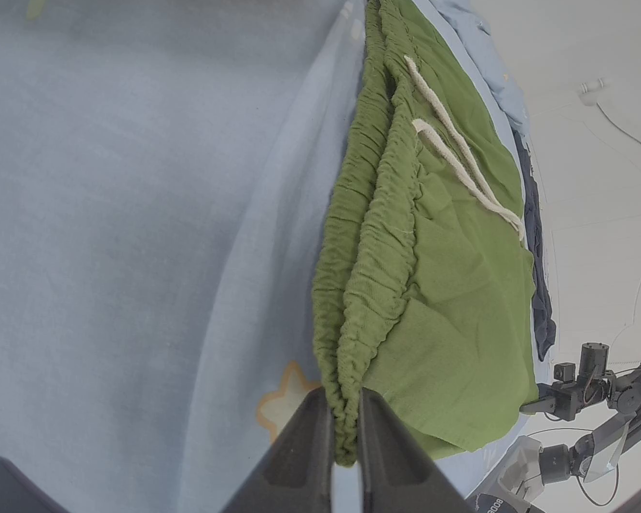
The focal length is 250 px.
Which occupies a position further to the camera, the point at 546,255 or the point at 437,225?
the point at 546,255

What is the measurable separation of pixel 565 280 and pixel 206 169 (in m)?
1.161

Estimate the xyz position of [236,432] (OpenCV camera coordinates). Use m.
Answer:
(-0.030, 0.060, 0.073)

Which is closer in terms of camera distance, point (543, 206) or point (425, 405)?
point (425, 405)

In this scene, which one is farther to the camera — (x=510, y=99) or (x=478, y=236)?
(x=510, y=99)

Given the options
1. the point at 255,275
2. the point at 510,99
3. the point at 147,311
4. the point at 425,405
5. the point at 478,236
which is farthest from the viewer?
the point at 510,99

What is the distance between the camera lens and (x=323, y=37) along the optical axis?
127mm

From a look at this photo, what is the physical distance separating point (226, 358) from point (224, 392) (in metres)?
0.011

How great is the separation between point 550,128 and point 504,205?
1285mm

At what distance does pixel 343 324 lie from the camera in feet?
0.305

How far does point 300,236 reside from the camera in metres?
0.101

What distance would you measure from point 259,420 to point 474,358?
0.386 feet

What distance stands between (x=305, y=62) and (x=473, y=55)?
2.346ft

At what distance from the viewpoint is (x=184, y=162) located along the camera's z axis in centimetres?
7.6

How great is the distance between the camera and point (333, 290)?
96 mm

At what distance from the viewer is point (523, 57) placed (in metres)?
1.023

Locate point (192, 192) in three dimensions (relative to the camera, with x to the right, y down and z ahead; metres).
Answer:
(-0.043, -0.021, 0.077)

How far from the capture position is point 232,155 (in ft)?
0.284

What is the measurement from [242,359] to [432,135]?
15.7cm

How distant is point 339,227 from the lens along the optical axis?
105 millimetres

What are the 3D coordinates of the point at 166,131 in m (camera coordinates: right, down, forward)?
(-0.053, -0.042, 0.073)

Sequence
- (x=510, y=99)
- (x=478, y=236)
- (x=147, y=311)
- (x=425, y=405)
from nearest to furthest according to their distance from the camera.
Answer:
1. (x=147, y=311)
2. (x=425, y=405)
3. (x=478, y=236)
4. (x=510, y=99)

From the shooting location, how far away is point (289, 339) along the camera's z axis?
9.2 centimetres
